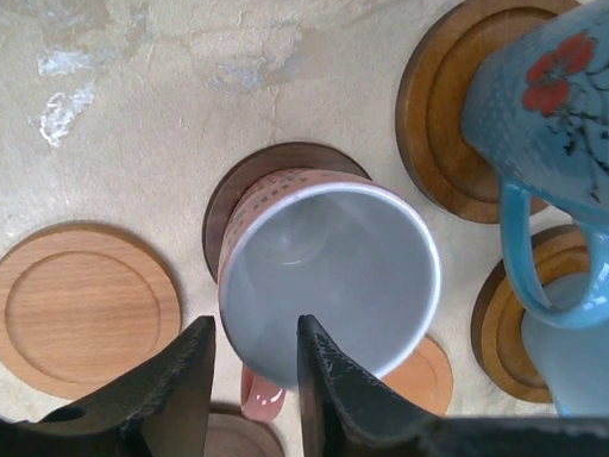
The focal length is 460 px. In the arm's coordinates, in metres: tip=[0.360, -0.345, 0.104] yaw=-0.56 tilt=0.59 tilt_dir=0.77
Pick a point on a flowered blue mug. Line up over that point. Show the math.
Flowered blue mug: pixel (559, 114)
Spot straight below the gripper: (255, 322)
Offset right in the picture ≈ 0.091 m
Offset up in the picture ≈ 0.065 m
Picture right, in the arm's axes = (cos(yaw), sin(yaw)) = (cos(-0.56), sin(-0.56)) = (0.847, -0.531)
Picture up, in the arm's axes = (-sin(yaw), cos(yaw)) = (0.531, 0.847)
Move = offset right · picture right + offset up · picture up = 0.091 · (0.847, -0.531) + 0.065 · (0.531, 0.847) = (0.112, 0.007) m
New position = tip + move = (0.360, -0.345) + (0.112, 0.007) = (0.472, -0.338) m
Length of the move = √(0.112² + 0.007²) = 0.112 m
Lined up before moving (within 0.02 m)? 0.112 ≥ 0.02, so no
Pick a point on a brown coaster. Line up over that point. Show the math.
Brown coaster: pixel (446, 168)
Spot straight below the gripper: (255, 322)
Offset right in the picture ≈ 0.102 m
Offset up in the picture ≈ 0.041 m
Picture right, in the arm's axes = (cos(yaw), sin(yaw)) = (cos(-0.56), sin(-0.56)) = (0.847, -0.531)
Picture up, in the arm's axes = (-sin(yaw), cos(yaw)) = (0.531, 0.847)
Move = offset right · picture right + offset up · picture up = 0.102 · (0.847, -0.531) + 0.041 · (0.531, 0.847) = (0.108, -0.019) m
New position = tip + move = (0.360, -0.345) + (0.108, -0.019) = (0.468, -0.364) m
Length of the move = √(0.108² + (-0.019)²) = 0.110 m
Lined up before moving (within 0.02 m)? 0.110 ≥ 0.02, so no
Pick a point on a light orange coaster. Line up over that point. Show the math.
Light orange coaster: pixel (81, 299)
Spot straight below the gripper: (255, 322)
Offset right in the picture ≈ -0.074 m
Offset up in the picture ≈ -0.018 m, after correcting for the viewing angle (in raw pixels, the point is above the landing spot)
Picture right, in the arm's axes = (cos(yaw), sin(yaw)) = (cos(-0.56), sin(-0.56)) = (0.847, -0.531)
Picture up, in the arm's axes = (-sin(yaw), cos(yaw)) = (0.531, 0.847)
Move = offset right · picture right + offset up · picture up = -0.074 · (0.847, -0.531) + (-0.018) · (0.531, 0.847) = (-0.072, 0.024) m
New position = tip + move = (0.360, -0.345) + (-0.072, 0.024) = (0.288, -0.321) m
Length of the move = √((-0.072)² + 0.024²) = 0.076 m
Lined up before moving (within 0.02 m)? 0.076 ≥ 0.02, so no
